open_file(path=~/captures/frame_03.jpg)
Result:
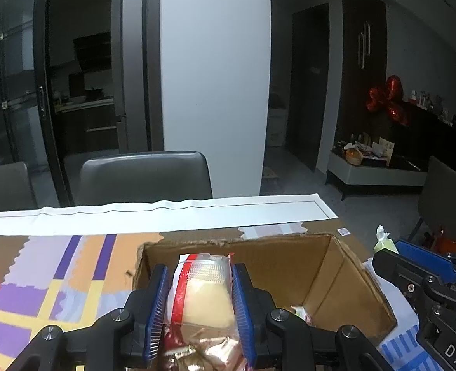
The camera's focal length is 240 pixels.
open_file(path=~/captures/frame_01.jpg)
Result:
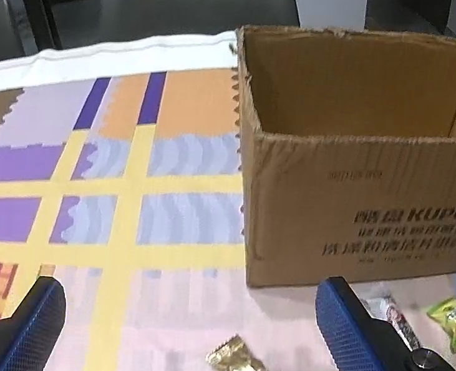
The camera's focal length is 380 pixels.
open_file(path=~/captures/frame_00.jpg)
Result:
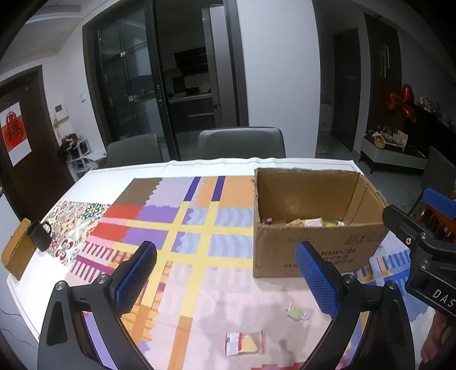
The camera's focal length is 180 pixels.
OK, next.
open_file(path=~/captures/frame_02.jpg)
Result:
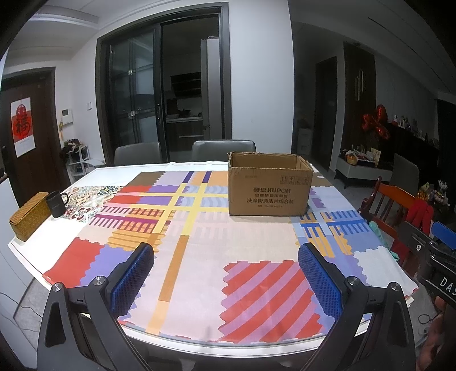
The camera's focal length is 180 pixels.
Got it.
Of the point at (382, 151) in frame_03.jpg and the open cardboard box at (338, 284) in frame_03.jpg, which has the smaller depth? open cardboard box at (338, 284) in frame_03.jpg
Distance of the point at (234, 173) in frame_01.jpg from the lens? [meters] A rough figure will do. 0.4
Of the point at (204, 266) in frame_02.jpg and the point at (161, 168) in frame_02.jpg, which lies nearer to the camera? point at (204, 266) in frame_02.jpg
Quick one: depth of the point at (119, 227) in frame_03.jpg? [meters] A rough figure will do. 0.5
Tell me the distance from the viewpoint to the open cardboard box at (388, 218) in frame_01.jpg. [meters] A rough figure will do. 0.2
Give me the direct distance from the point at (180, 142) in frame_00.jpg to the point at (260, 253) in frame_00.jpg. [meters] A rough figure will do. 3.0
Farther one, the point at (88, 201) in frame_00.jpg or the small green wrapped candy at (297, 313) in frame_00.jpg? point at (88, 201) in frame_00.jpg
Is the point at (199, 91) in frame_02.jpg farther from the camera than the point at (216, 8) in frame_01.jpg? yes
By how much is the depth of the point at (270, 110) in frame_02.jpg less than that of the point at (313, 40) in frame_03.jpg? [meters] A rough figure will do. 1.0
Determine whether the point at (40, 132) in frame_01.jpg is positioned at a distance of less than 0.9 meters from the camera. yes
